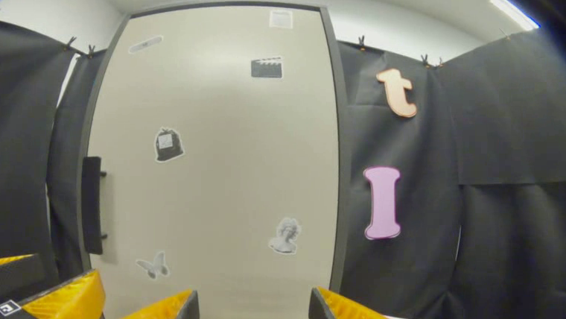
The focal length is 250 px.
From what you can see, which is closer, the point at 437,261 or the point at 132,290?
the point at 132,290

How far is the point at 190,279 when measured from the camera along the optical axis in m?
0.254

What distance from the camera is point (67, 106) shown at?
768 mm

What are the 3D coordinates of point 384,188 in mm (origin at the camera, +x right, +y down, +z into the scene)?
(418, 116, 909)

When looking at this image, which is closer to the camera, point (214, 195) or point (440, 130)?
point (214, 195)

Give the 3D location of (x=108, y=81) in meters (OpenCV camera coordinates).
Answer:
(-0.267, -0.159, 0.290)

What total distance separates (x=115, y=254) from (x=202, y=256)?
0.427 ft

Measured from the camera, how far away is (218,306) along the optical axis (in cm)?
25.3

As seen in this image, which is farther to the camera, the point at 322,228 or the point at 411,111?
the point at 411,111

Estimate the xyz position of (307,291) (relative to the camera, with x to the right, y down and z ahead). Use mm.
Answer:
(39, 194, 271)

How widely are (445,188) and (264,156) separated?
2.791 ft

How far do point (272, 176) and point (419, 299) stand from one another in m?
0.989

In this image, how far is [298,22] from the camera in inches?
13.78

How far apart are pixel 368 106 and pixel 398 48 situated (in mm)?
529

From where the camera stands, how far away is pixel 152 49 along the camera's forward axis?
1.018 ft

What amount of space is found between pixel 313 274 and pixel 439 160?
838 mm

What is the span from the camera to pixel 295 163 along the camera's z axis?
297 mm

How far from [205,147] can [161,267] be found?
0.622 feet

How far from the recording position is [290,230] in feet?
0.925

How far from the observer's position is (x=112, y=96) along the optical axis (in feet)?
0.939

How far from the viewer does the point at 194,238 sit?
0.872ft
